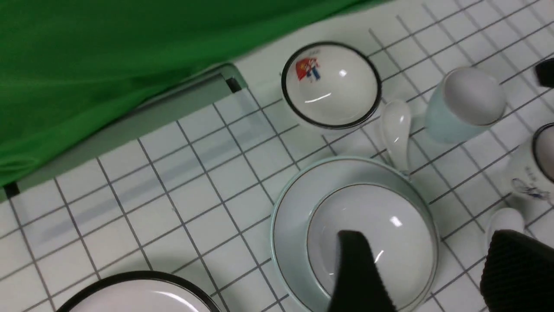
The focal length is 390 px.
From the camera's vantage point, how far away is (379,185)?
41.7cm

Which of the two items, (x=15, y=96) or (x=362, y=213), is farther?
(x=362, y=213)

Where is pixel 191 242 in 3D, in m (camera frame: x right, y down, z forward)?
(-0.090, 0.086, 0.409)

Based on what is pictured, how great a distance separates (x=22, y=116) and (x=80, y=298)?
18.3 cm

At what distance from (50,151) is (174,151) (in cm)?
12.6

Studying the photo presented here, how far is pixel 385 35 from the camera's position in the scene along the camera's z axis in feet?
1.777

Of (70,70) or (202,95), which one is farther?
(202,95)

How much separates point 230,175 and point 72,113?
0.178 metres

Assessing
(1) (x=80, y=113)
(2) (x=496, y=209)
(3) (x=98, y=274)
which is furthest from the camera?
(2) (x=496, y=209)

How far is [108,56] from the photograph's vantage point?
381mm

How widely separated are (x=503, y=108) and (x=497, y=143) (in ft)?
0.260

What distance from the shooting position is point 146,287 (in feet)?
1.222

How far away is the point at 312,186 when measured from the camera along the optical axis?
430 mm

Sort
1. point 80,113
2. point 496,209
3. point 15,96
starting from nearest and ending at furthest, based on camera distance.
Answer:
point 15,96
point 80,113
point 496,209

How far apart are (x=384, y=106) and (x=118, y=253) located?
0.338m

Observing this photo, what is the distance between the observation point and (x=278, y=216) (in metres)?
0.412

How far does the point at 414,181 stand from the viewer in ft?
1.518

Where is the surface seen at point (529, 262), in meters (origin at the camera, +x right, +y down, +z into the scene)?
(0.072, 0.029, 0.112)

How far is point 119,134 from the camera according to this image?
44.6cm

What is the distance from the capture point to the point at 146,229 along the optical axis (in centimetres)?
41.0

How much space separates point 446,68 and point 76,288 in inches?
20.21

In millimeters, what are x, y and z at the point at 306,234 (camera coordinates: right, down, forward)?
(27, 71, 379)
